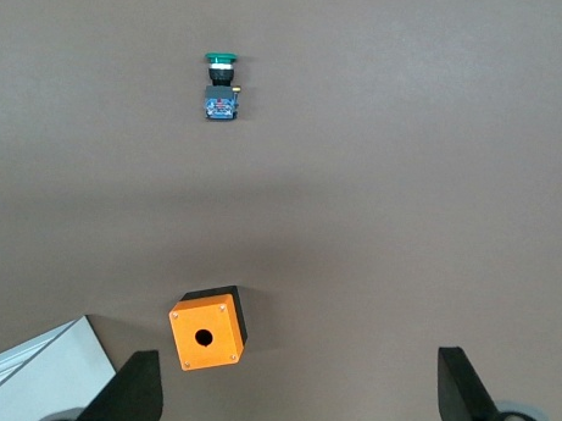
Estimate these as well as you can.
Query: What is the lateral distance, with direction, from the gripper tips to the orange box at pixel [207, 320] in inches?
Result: Best guess: 5.3 inches to the left.
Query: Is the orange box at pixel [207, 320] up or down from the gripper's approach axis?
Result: You'd move down.
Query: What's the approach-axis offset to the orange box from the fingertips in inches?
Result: Roughly 15.5 inches.
